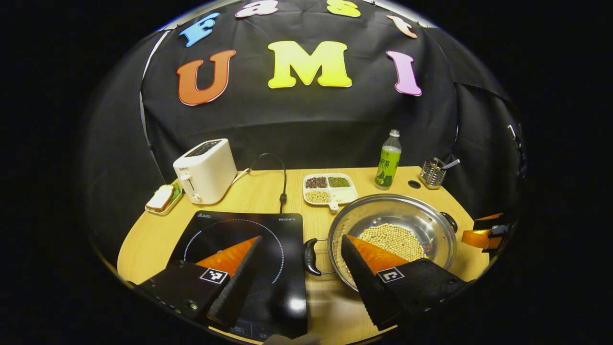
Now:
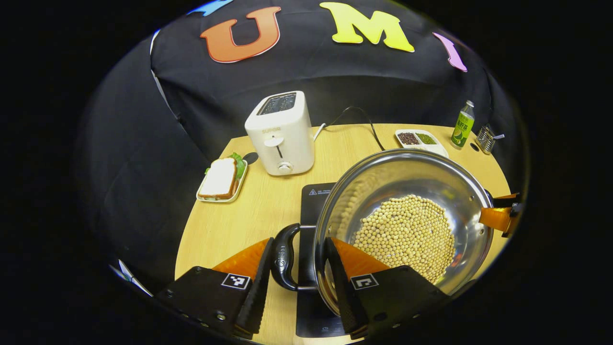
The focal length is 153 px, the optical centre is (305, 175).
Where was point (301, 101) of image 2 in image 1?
[215, 149]
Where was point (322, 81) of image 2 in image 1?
[255, 129]
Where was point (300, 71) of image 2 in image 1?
[239, 119]
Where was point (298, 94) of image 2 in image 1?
[221, 141]
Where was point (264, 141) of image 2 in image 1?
[181, 176]
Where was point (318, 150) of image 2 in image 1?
[232, 190]
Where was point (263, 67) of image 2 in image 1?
[211, 115]
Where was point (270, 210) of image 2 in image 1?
[181, 225]
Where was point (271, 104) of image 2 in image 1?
[202, 149]
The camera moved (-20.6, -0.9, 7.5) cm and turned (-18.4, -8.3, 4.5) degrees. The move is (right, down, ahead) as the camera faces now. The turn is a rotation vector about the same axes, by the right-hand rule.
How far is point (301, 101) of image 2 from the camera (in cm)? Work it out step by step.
Same point in image 1: (215, 149)
Lens distortion: too large to triangulate
Depth by eye: about 28.6 cm
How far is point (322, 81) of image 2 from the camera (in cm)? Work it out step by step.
Same point in image 1: (255, 129)
Lens distortion: too large to triangulate
Depth by eye: about 41.2 cm
